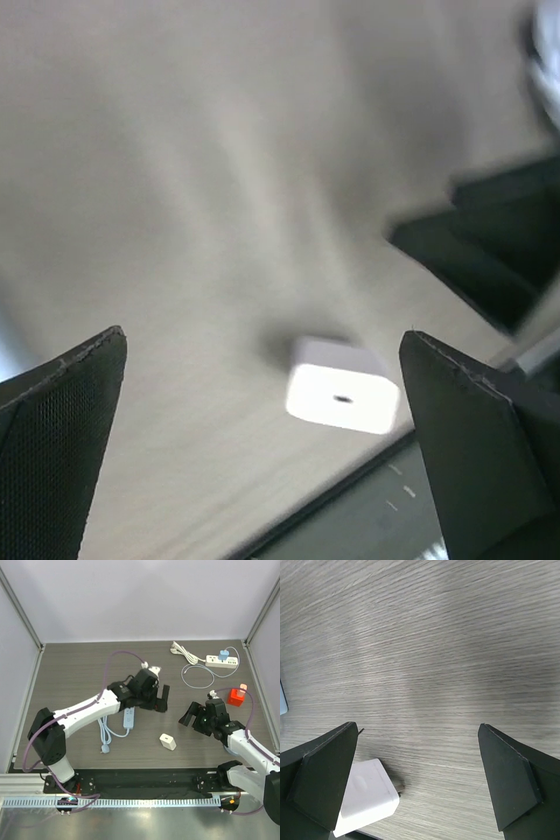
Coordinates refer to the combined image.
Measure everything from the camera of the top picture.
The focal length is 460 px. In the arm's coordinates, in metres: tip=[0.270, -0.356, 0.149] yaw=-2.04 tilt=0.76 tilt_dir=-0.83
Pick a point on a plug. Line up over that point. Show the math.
Plug: at (342, 396)
Spot straight below the gripper: (196, 276)
Gap right in the picture: about 0.069 m
Gap up in the picture: about -0.064 m
Picture right, in the arm's axes = (cos(yaw), sin(yaw)) = (cos(-2.04), sin(-2.04)) = (-0.452, -0.892)
Picture up, in the arm's axes = (-sin(yaw), cos(yaw)) = (0.892, -0.452)
Move = gap right * picture right + gap up * picture up = 0.069 * (-0.452, -0.892) + (-0.064) * (0.892, -0.452) = (-0.088, -0.033) m
Target = tip + move = (0.270, -0.356) + (-0.088, -0.033) = (0.182, -0.389) m
Distance to move = sqrt((-0.088)^2 + (-0.033)^2) = 0.094 m
Lined up before the move (within 0.02 m)? 0.094 >= 0.02, so no
